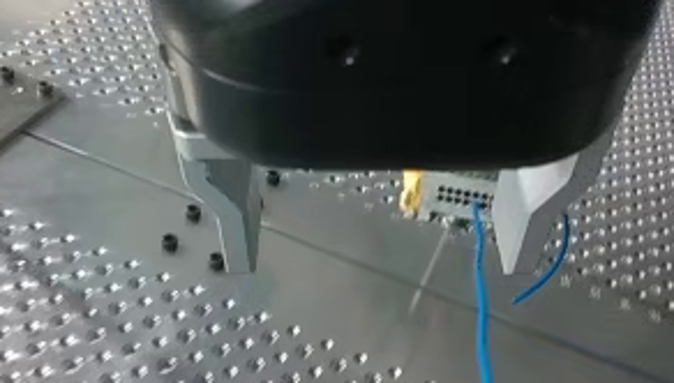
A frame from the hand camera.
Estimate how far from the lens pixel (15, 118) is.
about 462 millimeters

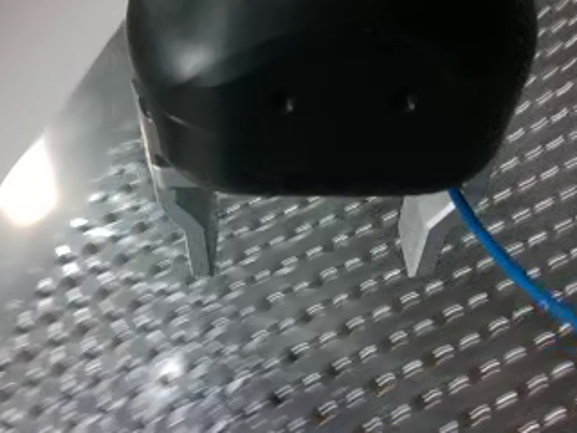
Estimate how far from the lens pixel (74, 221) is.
about 296 millimeters

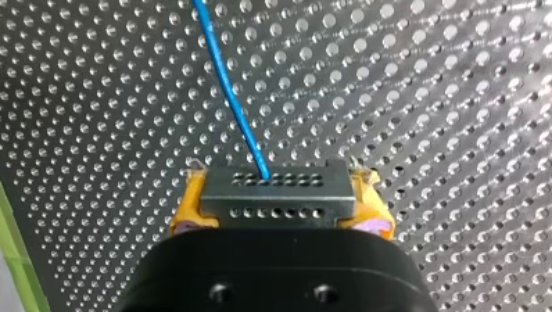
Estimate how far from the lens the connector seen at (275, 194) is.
about 110 millimeters

